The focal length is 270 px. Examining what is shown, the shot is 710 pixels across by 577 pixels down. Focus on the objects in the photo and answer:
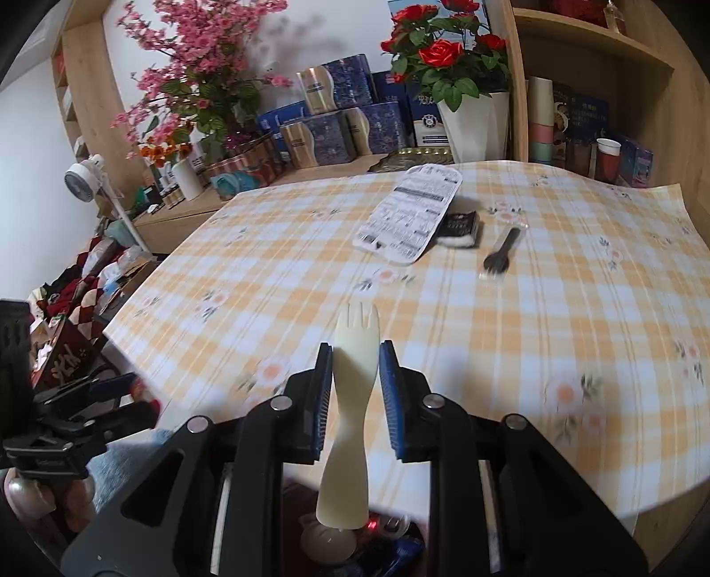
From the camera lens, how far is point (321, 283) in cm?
33.4

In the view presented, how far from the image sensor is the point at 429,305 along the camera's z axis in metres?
0.27

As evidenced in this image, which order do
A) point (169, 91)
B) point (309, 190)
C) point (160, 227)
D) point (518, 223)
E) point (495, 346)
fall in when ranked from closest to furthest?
1. point (495, 346)
2. point (518, 223)
3. point (309, 190)
4. point (169, 91)
5. point (160, 227)

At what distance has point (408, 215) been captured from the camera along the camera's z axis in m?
0.36

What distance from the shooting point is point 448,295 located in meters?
0.27

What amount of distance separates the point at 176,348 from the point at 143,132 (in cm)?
122.4

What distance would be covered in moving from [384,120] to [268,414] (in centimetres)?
81.3

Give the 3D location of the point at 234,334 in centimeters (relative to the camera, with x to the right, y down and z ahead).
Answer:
(-14.6, 6.1, 30.3)

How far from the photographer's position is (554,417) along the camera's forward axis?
152mm

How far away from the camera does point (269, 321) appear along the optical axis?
30.7 centimetres

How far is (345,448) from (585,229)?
41.9cm

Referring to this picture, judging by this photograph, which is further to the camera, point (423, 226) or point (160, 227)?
point (160, 227)

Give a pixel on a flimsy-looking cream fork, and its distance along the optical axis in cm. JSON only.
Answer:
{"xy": [353, 400], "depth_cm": 11.5}

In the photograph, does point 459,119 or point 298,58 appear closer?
point 459,119

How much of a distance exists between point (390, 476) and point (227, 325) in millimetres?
259

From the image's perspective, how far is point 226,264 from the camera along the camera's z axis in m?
0.43

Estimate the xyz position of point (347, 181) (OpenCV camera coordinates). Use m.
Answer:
(-0.017, -0.227, 0.574)

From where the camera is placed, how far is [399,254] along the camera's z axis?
334 mm
